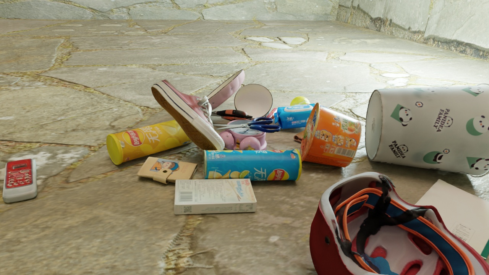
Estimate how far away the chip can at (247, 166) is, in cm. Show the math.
Edges: (203, 164), (301, 164)
True size across the view: about 21.5 cm
Size in the image = 301 - 203 = 98 px
Focal length: about 350 px
Depth = focal length * true size / size in the image = 350 * 21.5 / 98 = 76.8 cm
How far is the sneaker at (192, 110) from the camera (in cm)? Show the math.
Edges: (162, 80), (223, 149)
True size across the view: about 21.8 cm
Size in the image = sqrt((223 - 162)^2 + (149 - 80)^2) = 92 px
Depth = focal length * true size / size in the image = 350 * 21.8 / 92 = 82.9 cm
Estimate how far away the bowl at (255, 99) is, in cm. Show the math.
Edges: (233, 101), (272, 101)
True size across the view: about 11.9 cm
Size in the image = 272 - 233 = 39 px
Depth = focal length * true size / size in the image = 350 * 11.9 / 39 = 106.8 cm
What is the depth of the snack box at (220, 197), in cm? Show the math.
Edges: (174, 198), (255, 195)
True size across the view: about 16.1 cm
Size in the image = sqrt((255 - 174)^2 + (198 - 195)^2) = 81 px
Depth = focal length * true size / size in the image = 350 * 16.1 / 81 = 69.6 cm
